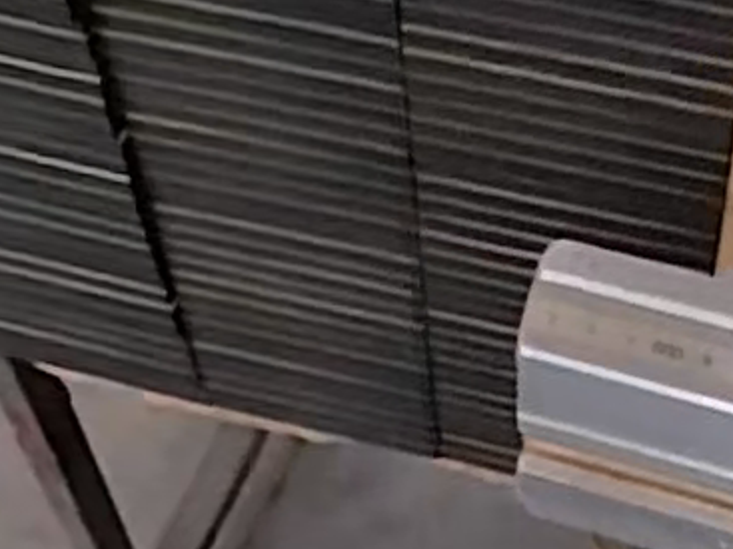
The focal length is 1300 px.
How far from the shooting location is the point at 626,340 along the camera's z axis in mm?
317

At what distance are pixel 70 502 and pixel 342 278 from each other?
0.611 meters

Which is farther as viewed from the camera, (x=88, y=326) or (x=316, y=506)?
(x=316, y=506)

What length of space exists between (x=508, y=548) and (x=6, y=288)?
972mm

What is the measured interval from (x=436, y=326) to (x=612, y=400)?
0.593 metres

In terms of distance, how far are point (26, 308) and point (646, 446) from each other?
0.810m

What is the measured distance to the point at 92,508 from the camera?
143.7 centimetres

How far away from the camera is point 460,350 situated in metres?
0.923

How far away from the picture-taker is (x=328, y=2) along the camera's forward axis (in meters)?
0.742

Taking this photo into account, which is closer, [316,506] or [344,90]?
[344,90]

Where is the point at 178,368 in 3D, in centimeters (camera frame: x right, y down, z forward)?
(-14.1, 7.4, 104.8)

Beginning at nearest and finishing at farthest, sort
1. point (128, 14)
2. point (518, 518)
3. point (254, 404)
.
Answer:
point (128, 14)
point (254, 404)
point (518, 518)

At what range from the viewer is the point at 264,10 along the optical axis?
2.507 ft

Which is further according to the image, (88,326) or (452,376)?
(88,326)

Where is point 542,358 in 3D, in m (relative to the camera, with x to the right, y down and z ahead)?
(0.044, 0.021, 0.323)

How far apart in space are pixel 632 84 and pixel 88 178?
0.398 metres

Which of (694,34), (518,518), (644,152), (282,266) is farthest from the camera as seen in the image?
(518,518)

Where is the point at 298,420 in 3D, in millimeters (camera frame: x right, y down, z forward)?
(-51, 115, 1041)

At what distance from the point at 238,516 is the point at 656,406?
5.492 feet

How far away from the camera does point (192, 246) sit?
940 mm

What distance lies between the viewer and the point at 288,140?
834 mm

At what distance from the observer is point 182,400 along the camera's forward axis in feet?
3.563

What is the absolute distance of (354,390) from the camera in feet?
3.253
